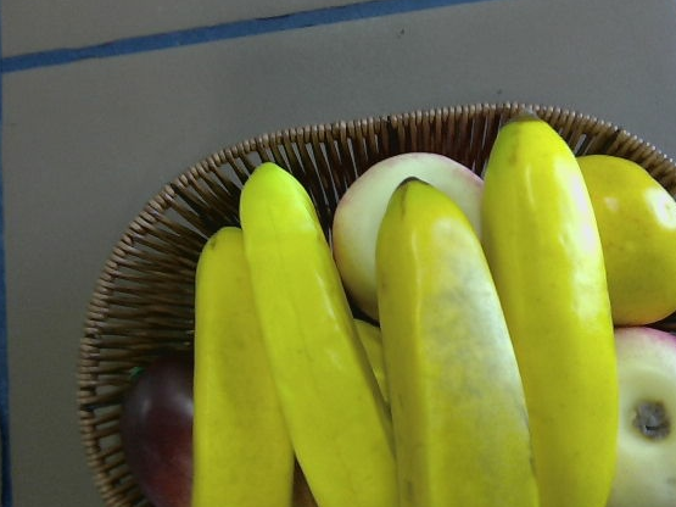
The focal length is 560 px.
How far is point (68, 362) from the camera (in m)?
0.309
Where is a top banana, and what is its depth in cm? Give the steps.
Pixel: (541, 239)
Edges: (510, 328), (610, 307)
Apparent span = √((610 − 510)² + (328 − 307)²) = 102 px
Actual span ≈ 3.5 cm
Distance = focal length × actual span / apparent span = 560 × 3.5 / 102 = 19.2 cm
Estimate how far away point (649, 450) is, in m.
0.205
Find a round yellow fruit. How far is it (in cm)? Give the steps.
Pixel: (652, 249)
Edges: (630, 161), (664, 316)
Apparent span = √((664 − 630)² + (316 − 161)²) = 159 px
Actual span ≈ 6.6 cm
Distance = focal length × actual span / apparent span = 560 × 6.6 / 159 = 23.2 cm
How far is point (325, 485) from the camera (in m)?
0.192
